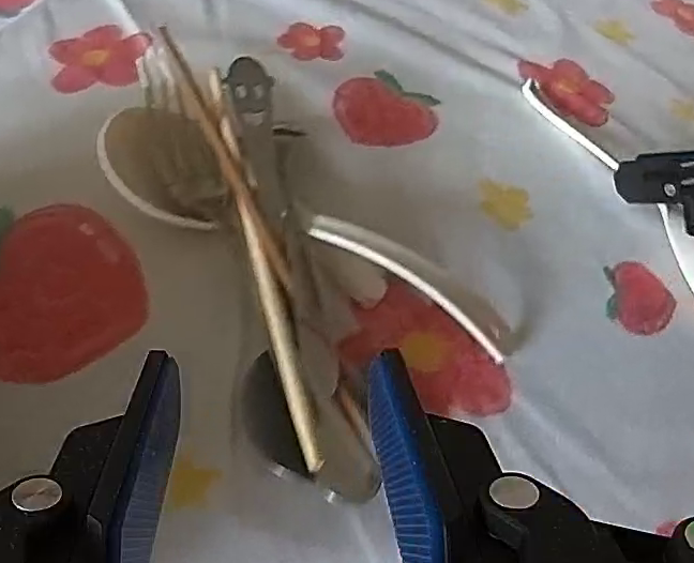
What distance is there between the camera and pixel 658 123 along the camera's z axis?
0.321 meters

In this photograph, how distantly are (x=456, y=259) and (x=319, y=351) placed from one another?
73 millimetres

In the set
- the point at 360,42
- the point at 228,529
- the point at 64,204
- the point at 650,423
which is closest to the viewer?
the point at 228,529

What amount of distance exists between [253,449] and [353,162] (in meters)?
0.132

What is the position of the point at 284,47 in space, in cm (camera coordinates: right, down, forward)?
(-3.1, -11.8, 31.7)

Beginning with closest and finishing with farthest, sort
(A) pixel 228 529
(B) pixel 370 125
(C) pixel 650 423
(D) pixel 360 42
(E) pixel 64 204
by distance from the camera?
1. (A) pixel 228 529
2. (C) pixel 650 423
3. (E) pixel 64 204
4. (B) pixel 370 125
5. (D) pixel 360 42

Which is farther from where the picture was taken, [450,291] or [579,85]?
[579,85]

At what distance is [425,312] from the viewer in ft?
0.783

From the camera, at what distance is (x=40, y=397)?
200 millimetres

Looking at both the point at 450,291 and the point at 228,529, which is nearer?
the point at 228,529

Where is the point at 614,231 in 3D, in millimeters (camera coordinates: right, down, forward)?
(118, -19, 272)

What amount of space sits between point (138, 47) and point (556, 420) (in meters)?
0.259

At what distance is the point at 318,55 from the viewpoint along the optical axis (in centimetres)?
31.6

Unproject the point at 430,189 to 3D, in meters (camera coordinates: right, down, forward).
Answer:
(0.035, -0.038, 0.273)

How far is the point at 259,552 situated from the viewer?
0.184 metres

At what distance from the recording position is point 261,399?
212 millimetres

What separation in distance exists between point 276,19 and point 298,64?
0.041 m

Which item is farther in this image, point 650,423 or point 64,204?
point 64,204

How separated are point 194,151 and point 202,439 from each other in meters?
0.112

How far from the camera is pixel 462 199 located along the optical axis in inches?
10.72

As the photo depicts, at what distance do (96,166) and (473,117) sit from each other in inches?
6.85

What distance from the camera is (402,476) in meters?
0.092

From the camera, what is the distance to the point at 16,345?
0.210 m
